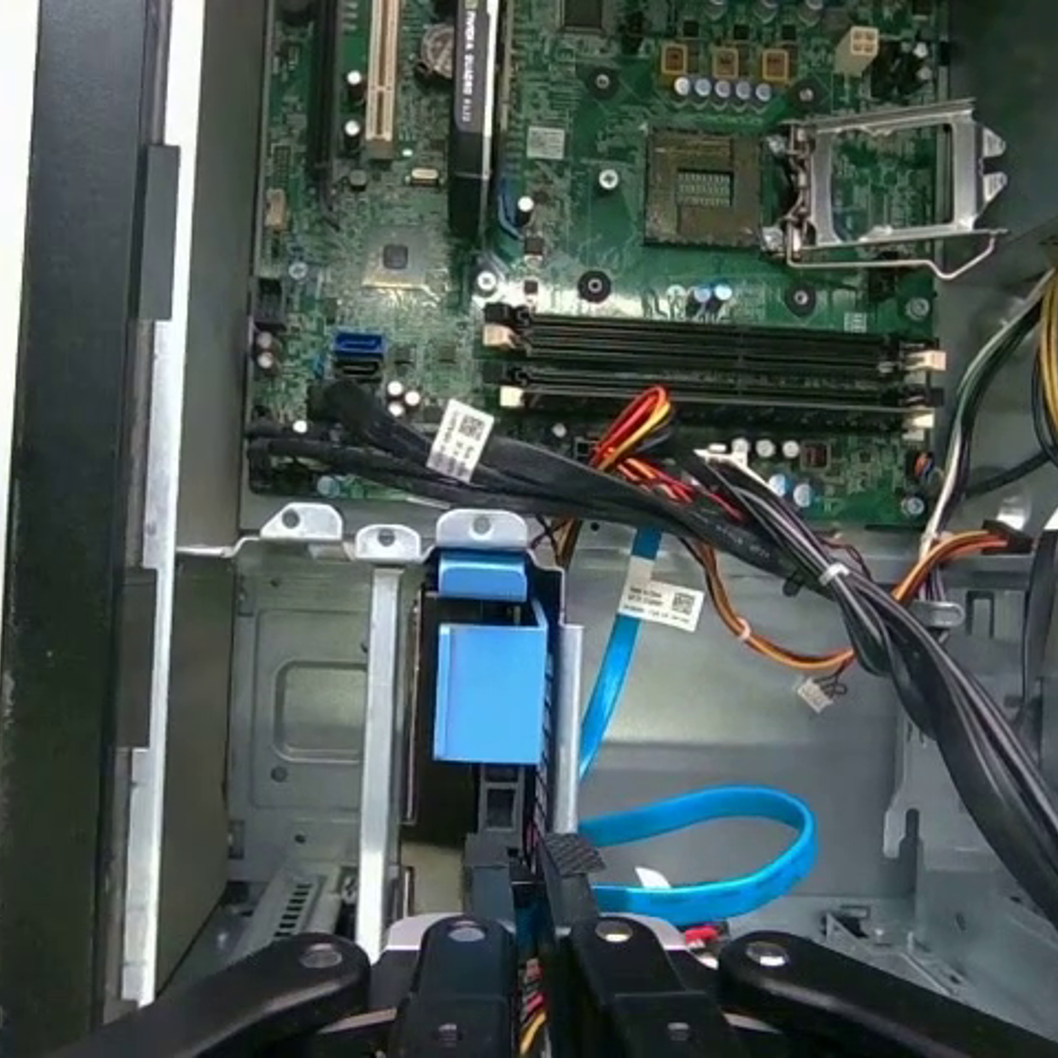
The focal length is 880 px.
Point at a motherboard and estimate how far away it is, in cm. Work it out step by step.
Position in the image: (525, 203)
Edge pixels: (258, 253), (892, 263)
Size in pixels = √((892 - 258)² + (263 - 253)²) = 634 px
Physical size ≈ 22.0 cm
Distance from the camera = focal length × physical size / size in pixels = 880 × 22.0 / 634 = 30.5 cm
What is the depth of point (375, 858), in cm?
16.9
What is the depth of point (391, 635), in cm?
16.9
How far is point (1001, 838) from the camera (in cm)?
20.3
